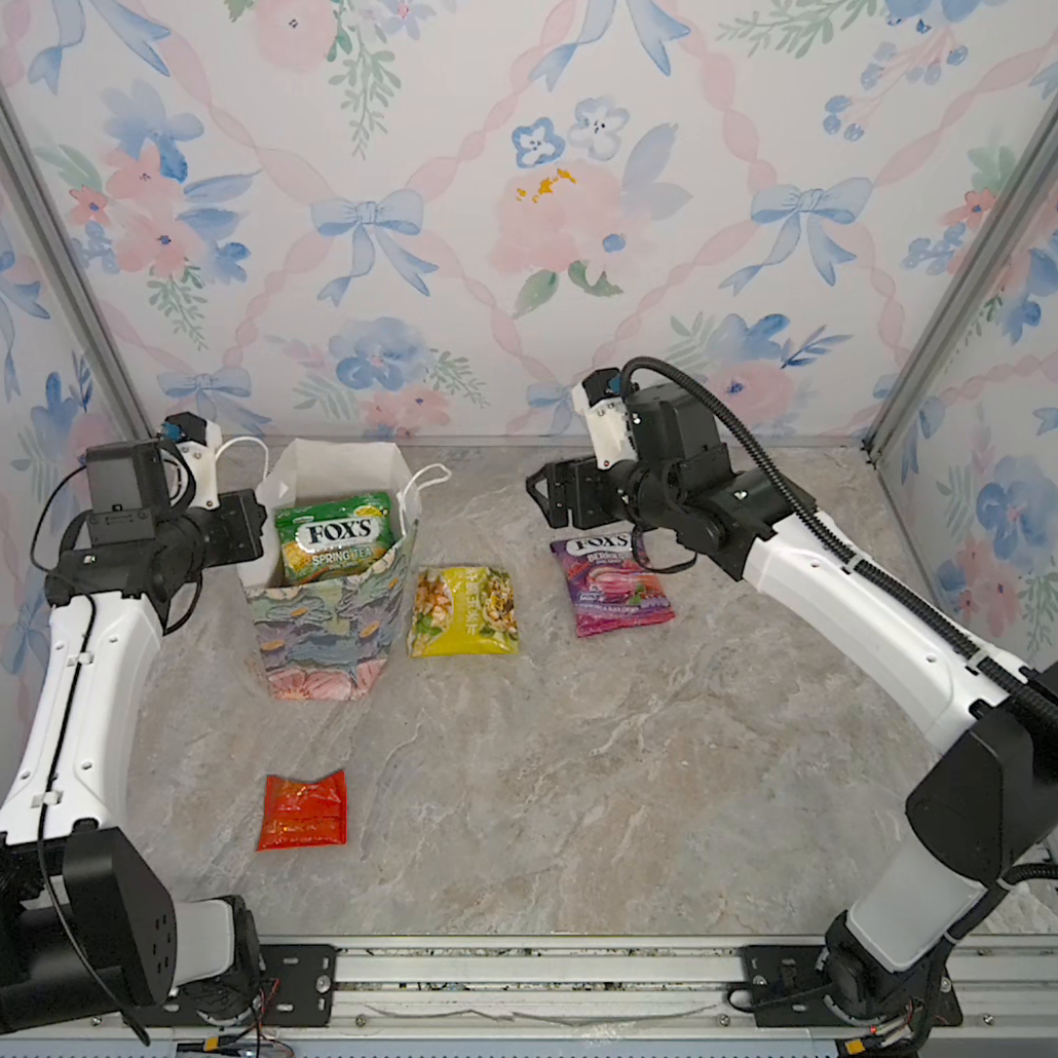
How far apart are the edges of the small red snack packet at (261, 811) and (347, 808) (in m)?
0.10
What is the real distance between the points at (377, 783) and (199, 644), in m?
0.31
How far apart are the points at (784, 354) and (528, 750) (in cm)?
70.1
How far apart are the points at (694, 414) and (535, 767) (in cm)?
48.5
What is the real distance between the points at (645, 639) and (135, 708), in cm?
67.2
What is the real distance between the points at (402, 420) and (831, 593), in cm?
82.5
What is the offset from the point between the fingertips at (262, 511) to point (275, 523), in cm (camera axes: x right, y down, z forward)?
1.0, 1.3, 1.8
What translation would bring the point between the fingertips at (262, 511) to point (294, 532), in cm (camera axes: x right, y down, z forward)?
2.9, 2.3, 2.4
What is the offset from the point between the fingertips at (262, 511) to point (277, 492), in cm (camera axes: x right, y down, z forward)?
0.4, -2.2, 5.1
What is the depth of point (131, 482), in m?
0.60
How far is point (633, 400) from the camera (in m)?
0.69
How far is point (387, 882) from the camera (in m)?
0.82
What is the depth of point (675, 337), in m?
1.12
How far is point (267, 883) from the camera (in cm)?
81.7
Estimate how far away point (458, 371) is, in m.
1.17
